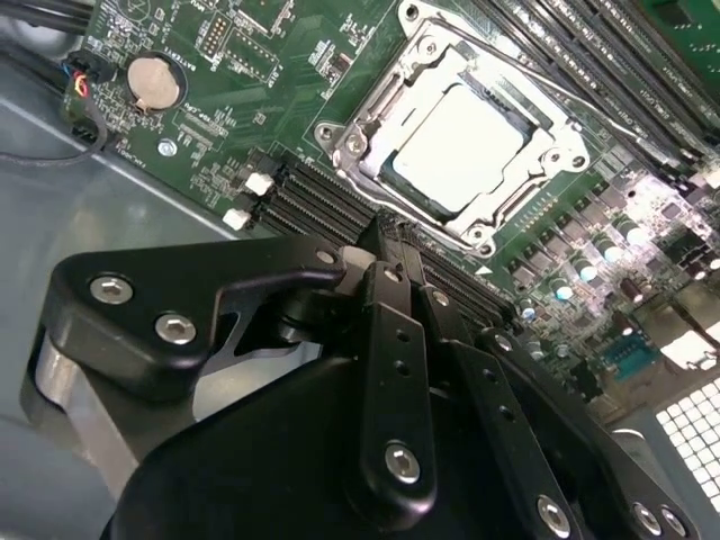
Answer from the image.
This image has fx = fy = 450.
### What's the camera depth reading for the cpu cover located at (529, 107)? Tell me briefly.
Roughly 179 millimeters.

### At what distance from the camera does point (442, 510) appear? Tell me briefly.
Estimated at 65 millimeters.

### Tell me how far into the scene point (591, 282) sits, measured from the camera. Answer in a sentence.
Point (591, 282) sits about 226 millimeters away.

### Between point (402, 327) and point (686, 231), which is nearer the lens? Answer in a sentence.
That would be point (402, 327).

